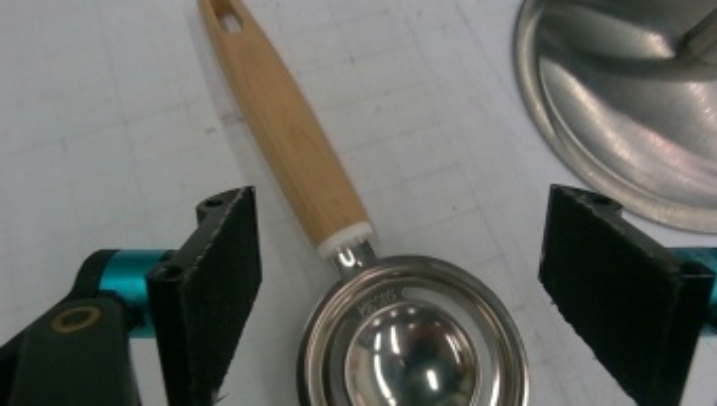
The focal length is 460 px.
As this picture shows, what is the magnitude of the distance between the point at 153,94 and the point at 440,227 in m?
0.125

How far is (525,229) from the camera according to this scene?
6.90 inches

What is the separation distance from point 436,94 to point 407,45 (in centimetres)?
2.6

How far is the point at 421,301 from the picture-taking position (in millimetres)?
152

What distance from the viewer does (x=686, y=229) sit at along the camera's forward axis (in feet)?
0.585

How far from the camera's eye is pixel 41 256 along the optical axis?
15.8 cm

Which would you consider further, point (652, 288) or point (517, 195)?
point (517, 195)

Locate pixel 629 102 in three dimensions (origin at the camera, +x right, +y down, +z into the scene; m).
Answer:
(0.112, -0.042, 0.190)

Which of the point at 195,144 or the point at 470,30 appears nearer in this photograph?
the point at 195,144

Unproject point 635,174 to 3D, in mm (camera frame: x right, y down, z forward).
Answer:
(109, -11, 182)

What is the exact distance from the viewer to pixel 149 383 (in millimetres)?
144

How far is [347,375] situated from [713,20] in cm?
19.1

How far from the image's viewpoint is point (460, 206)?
0.578 feet

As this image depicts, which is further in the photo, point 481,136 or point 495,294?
point 481,136

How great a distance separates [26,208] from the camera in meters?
0.163

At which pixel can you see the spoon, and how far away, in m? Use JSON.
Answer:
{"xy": [328, 220], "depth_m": 0.150}

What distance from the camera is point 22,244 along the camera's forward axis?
0.159 meters

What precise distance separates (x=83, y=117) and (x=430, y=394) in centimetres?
16.2
